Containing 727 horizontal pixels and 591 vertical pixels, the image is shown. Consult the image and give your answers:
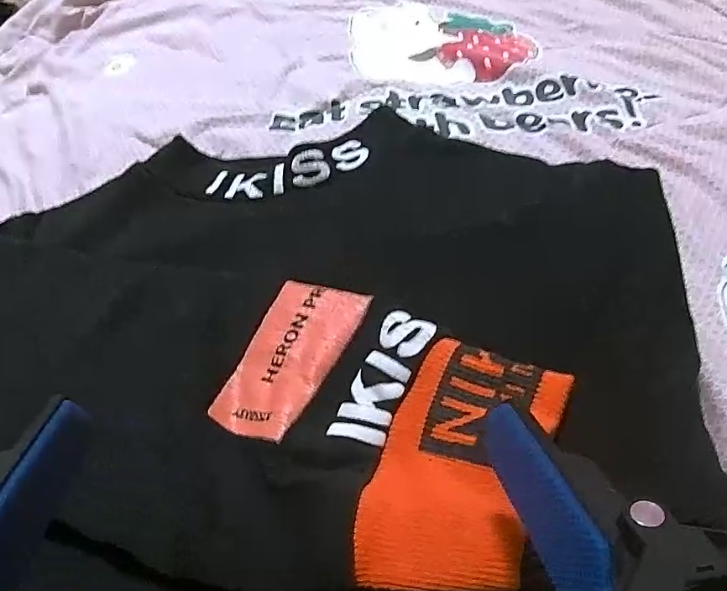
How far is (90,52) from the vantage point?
45.0cm

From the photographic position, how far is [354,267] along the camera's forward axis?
221mm

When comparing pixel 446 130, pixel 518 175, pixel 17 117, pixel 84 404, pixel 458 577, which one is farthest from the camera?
pixel 17 117

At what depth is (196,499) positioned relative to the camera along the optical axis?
0.498 ft

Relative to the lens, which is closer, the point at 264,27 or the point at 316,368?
the point at 316,368

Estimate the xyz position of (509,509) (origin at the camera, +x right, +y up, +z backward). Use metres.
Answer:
(0.043, -0.061, -0.135)

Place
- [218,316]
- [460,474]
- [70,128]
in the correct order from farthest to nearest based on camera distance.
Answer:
1. [70,128]
2. [218,316]
3. [460,474]

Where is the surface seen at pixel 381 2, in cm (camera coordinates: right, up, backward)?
(2.4, 26.5, -41.6)

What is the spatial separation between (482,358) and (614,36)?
1.013 feet

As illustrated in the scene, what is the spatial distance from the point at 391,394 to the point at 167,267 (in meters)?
0.13

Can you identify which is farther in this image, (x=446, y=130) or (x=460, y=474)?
(x=446, y=130)

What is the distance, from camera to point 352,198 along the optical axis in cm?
24.8

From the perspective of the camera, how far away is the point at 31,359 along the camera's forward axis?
0.20m

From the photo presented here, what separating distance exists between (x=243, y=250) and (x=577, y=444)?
170 mm

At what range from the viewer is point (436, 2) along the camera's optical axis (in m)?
0.40

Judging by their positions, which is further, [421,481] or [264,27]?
[264,27]

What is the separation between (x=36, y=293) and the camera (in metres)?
0.24

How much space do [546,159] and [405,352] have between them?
0.478 ft

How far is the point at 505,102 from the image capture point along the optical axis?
0.960 feet

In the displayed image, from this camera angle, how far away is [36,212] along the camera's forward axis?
0.29m

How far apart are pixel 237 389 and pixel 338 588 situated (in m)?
0.09

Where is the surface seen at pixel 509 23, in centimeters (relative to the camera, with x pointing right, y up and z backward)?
(12.4, 21.3, -35.9)
